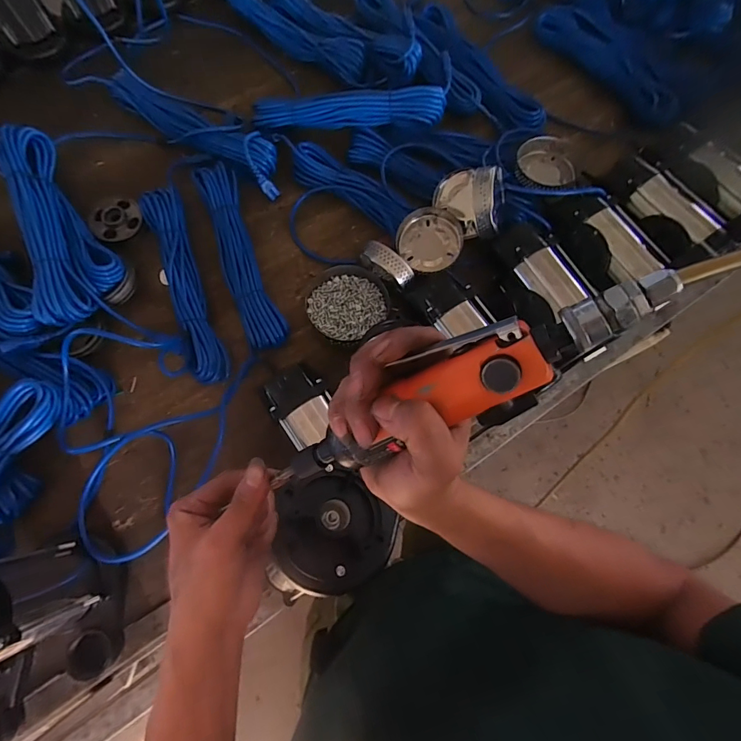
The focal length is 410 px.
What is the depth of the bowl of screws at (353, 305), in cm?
67.7
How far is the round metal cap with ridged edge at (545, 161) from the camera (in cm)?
68.8
